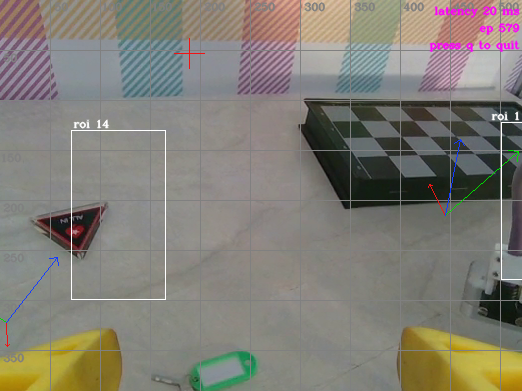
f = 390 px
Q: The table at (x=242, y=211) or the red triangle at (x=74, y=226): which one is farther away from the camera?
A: The table.
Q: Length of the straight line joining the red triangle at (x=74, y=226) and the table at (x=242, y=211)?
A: Roughly 161 mm.
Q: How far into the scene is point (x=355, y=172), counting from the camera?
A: Roughly 417 mm.
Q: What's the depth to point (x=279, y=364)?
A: Roughly 284 mm.
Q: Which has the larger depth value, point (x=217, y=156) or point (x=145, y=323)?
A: Point (x=217, y=156).
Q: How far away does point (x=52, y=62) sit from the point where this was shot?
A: Roughly 522 mm.
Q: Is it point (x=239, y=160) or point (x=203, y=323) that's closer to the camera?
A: Point (x=203, y=323).
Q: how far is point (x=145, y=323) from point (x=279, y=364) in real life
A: Roughly 105 mm.
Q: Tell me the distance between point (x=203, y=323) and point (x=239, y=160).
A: Roughly 227 mm.
